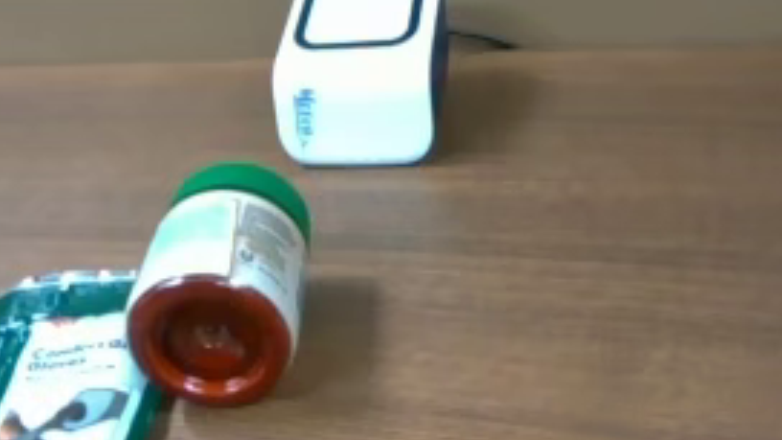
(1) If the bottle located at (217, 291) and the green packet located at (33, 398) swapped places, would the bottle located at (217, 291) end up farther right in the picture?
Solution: no
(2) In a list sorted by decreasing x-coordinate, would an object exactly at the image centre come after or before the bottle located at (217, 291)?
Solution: before
